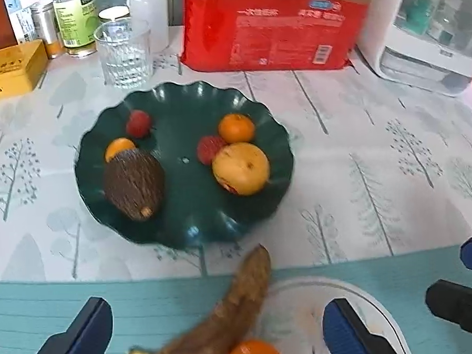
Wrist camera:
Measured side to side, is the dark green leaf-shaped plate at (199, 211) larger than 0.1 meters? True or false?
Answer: True.
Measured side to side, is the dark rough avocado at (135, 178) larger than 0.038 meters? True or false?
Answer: True.
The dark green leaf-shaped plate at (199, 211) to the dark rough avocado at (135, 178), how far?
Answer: 0.077 meters.
